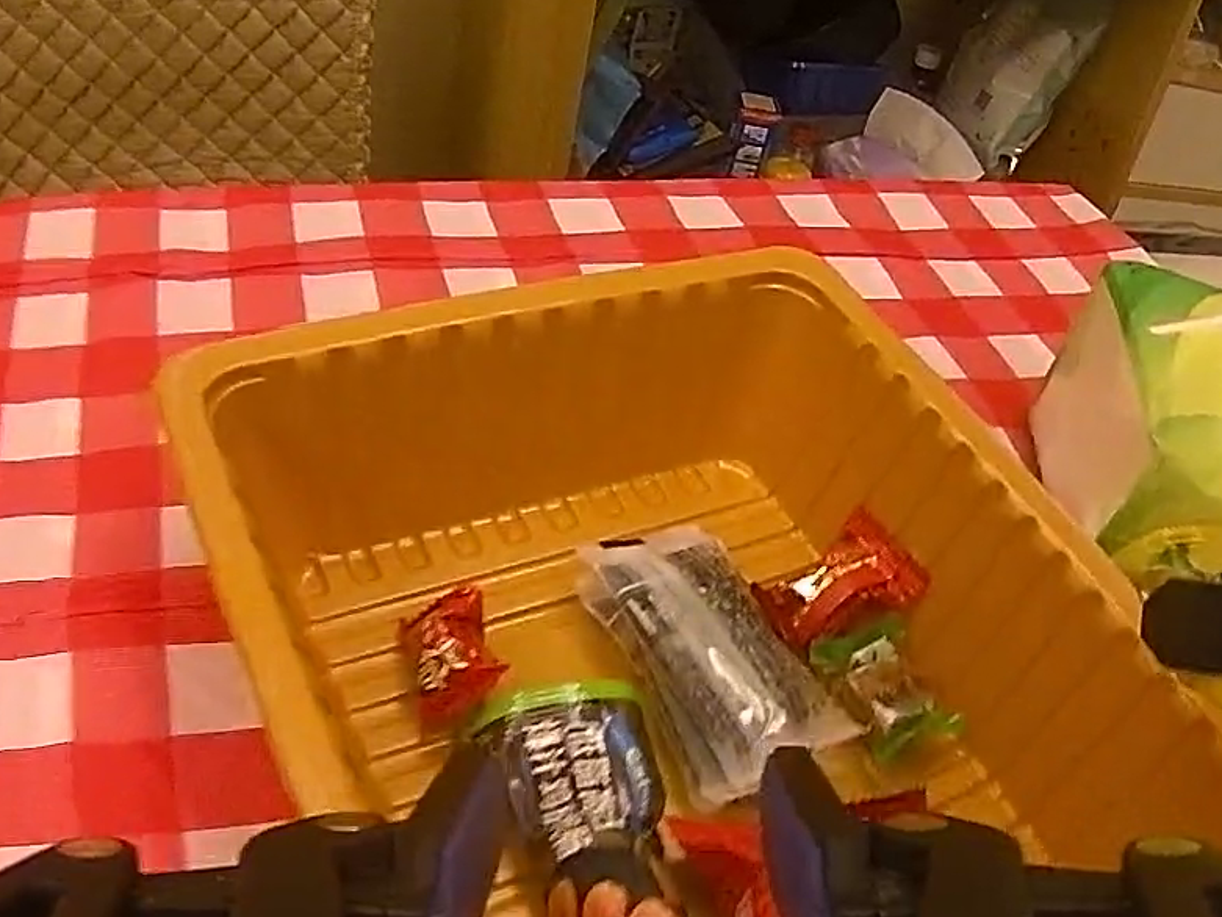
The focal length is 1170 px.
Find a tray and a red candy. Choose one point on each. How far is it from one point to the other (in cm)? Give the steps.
Tray: at (385, 460), depth ≈ 32.8 cm
Red candy: at (446, 651), depth ≈ 30.0 cm
Difference in the image plane ≈ 5.5 cm
Depth difference = 32.8 - 30.0 = 2.8 cm
Straight-line distance = √(difference in the image plane² + depth difference²) = √(5.5² + 2.8²) = 6.2 cm
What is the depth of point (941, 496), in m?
0.334
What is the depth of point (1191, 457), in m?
0.335
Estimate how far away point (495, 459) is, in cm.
34.8
